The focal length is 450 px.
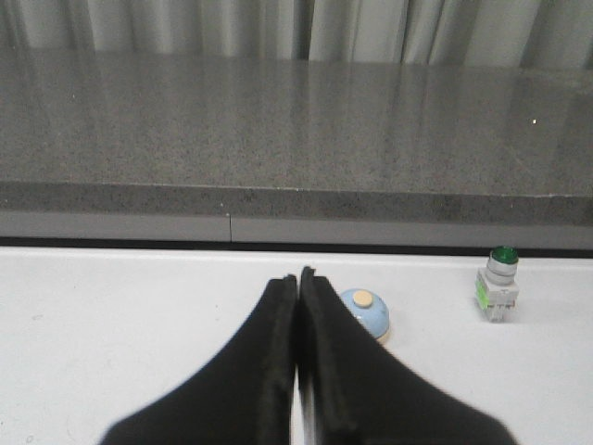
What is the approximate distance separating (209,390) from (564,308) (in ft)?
1.773

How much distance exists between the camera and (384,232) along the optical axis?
0.567 metres

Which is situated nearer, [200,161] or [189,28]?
[200,161]

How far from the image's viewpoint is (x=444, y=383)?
1.363ft

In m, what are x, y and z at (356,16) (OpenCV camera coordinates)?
(0.132, -0.415, 1.023)

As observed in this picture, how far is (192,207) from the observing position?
0.530 m

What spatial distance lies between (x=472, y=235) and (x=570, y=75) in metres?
0.668

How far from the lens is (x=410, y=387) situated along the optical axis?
0.226 ft

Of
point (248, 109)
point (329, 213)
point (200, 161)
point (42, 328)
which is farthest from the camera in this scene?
point (248, 109)

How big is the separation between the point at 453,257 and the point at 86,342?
42.7 cm

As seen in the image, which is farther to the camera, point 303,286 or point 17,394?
point 17,394

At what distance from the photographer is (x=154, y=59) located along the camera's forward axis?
101.6 cm

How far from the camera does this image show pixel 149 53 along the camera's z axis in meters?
1.068

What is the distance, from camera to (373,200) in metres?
0.525

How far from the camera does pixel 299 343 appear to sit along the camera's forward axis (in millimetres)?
107

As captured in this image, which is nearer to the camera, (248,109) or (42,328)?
(42,328)

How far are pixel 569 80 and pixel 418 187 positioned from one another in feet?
2.181

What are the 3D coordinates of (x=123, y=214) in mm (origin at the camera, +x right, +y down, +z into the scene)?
(-208, 15, 547)

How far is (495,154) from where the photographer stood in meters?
0.620

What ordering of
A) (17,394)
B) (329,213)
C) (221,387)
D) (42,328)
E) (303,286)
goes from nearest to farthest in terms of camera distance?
(221,387) → (303,286) → (17,394) → (42,328) → (329,213)

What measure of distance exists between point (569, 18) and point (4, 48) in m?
1.306

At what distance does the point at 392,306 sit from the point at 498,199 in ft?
0.570

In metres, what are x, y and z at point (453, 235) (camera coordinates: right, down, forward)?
(0.195, 0.043, 0.570)
